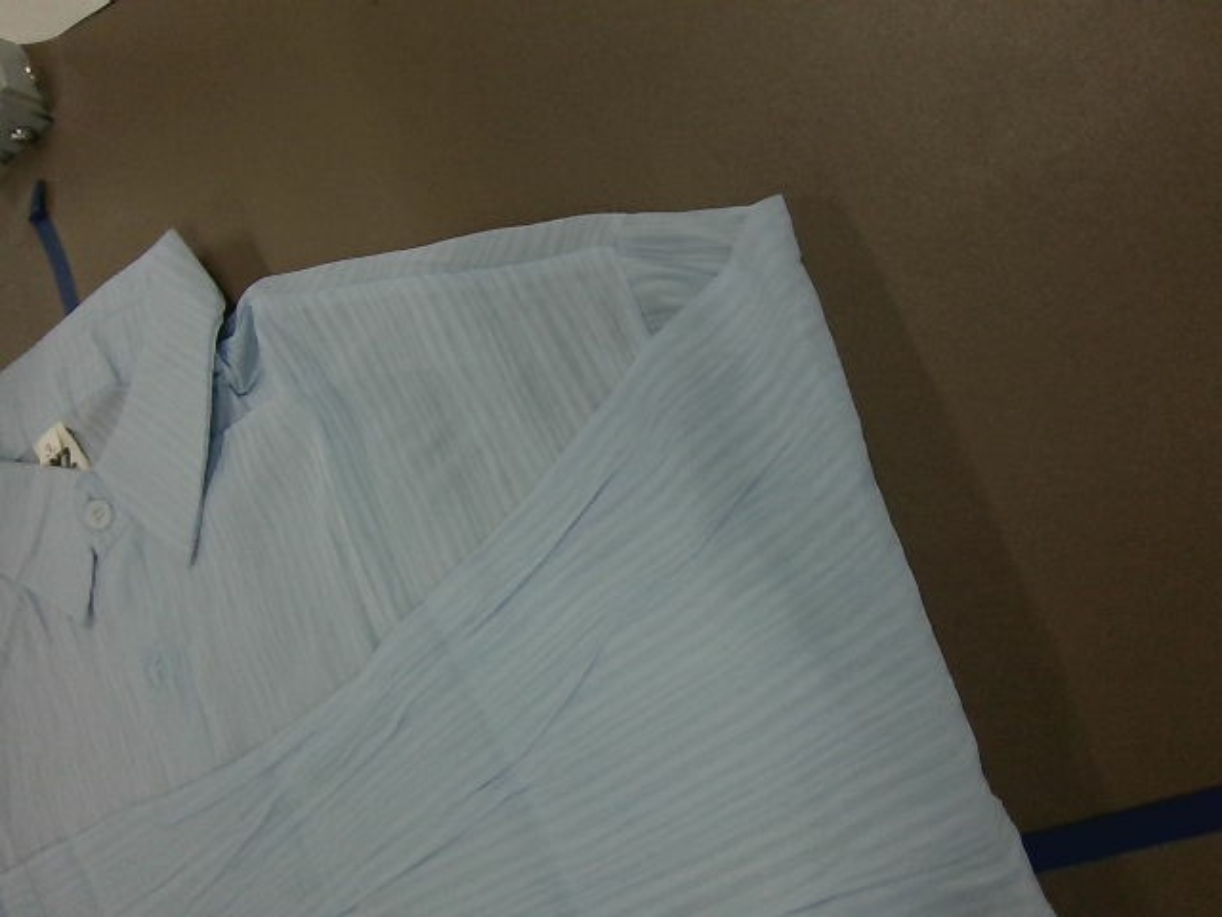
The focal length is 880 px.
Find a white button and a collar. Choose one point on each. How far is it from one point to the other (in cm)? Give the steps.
White button: pixel (100, 514), depth ≈ 36.4 cm
Collar: pixel (138, 339), depth ≈ 35.6 cm
Difference across the image ≈ 7.4 cm
Depth difference = 36.4 - 35.6 = 0.8 cm
Straight-line distance = √(difference across the image² + depth difference²) = √(7.4² + 0.8²) = 7.4 cm
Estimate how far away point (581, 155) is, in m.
0.277
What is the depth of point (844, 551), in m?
0.229
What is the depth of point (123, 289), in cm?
35.9
